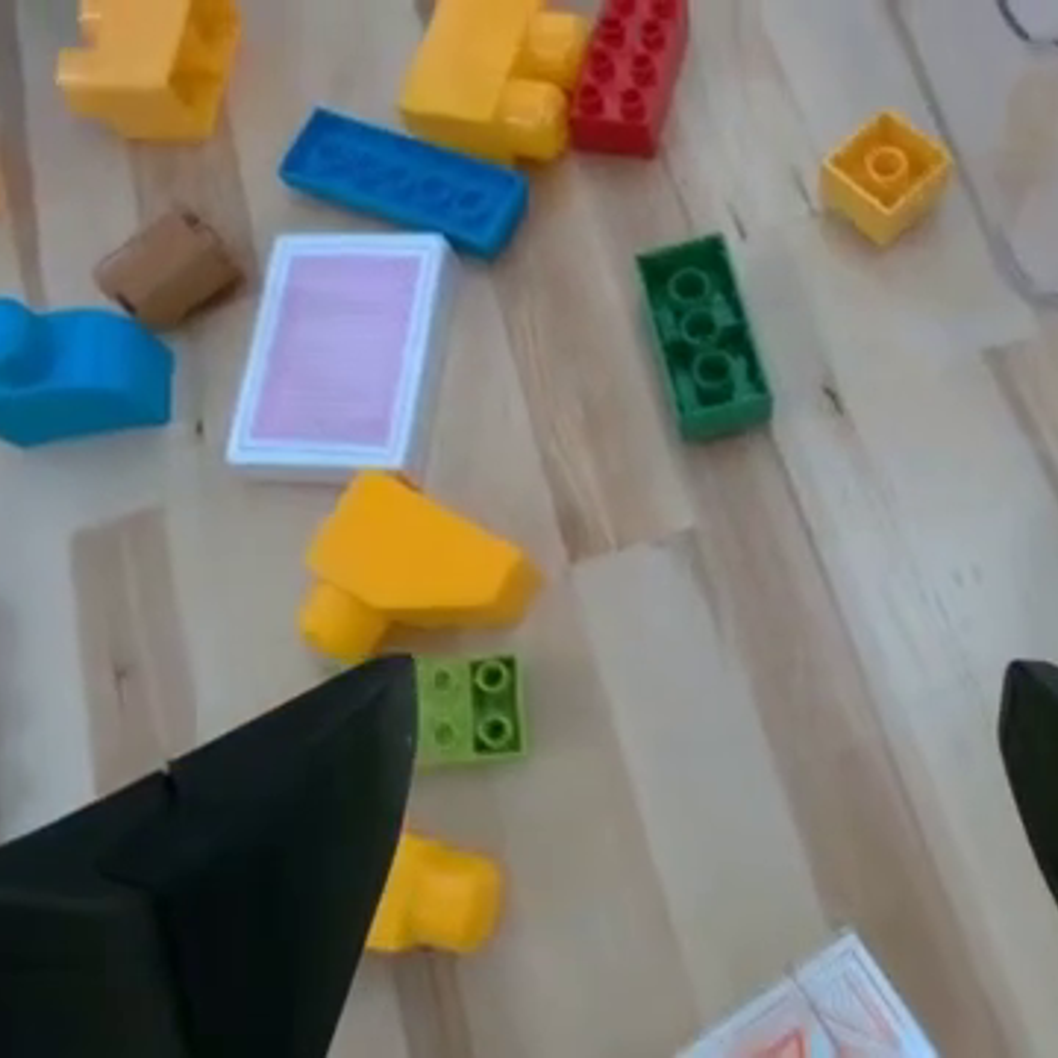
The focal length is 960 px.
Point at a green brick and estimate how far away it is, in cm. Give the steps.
Position in the image: (718, 392)
Opposite edges: (674, 244), (730, 433)
Size in the image = √((730 − 674)² + (433 − 244)²) = 197 px
Actual size ≈ 6.9 cm
Distance = focal length × actual size / size in the image = 960 × 6.9 / 197 = 33.6 cm
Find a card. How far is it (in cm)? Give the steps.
Position in the image: (339, 386)
Opposite edges: (253, 342), (439, 368)
Size in the image = √((439 − 253)² + (368 − 342)²) = 188 px
Actual size ≈ 6.9 cm
Distance = focal length × actual size / size in the image = 960 × 6.9 / 188 = 35.2 cm
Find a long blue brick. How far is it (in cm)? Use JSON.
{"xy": [365, 166], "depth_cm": 37.1}
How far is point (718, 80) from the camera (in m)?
0.372
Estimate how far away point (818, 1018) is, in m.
0.259
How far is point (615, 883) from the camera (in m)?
0.291
